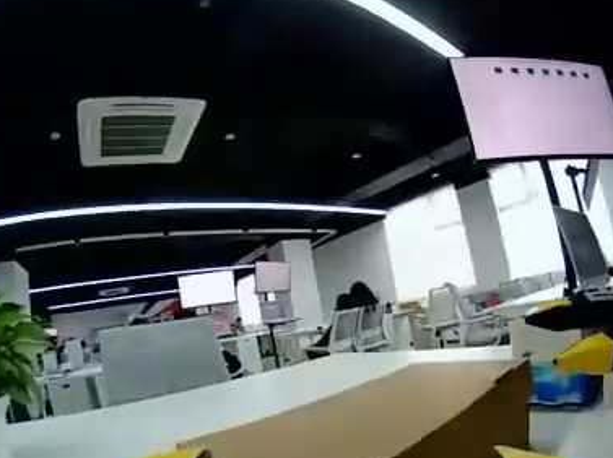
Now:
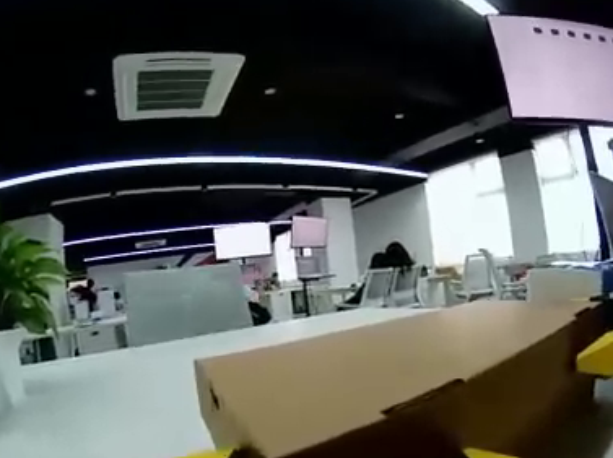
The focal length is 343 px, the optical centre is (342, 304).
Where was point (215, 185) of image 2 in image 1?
[177, 232]
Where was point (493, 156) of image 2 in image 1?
[449, 189]
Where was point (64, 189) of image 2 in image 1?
[28, 235]
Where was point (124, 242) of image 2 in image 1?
[88, 290]
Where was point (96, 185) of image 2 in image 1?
[60, 232]
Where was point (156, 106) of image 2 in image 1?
[119, 152]
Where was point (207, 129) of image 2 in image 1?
[168, 175]
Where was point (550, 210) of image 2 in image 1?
[509, 236]
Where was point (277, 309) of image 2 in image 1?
[244, 355]
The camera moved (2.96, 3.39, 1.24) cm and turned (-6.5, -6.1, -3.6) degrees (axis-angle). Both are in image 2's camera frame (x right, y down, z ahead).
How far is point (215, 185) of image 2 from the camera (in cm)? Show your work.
Same point in image 1: (177, 232)
Lens distortion: too large to triangulate
Depth by eye ≈ 500.7 cm
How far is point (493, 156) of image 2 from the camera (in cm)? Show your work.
Same point in image 1: (449, 189)
Lens distortion: too large to triangulate
Depth by eye ≈ 466.2 cm
